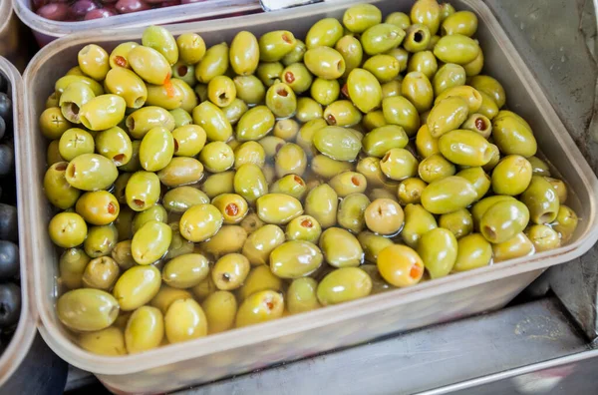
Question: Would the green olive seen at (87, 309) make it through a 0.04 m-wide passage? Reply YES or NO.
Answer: YES

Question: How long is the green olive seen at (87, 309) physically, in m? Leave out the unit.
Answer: 0.026

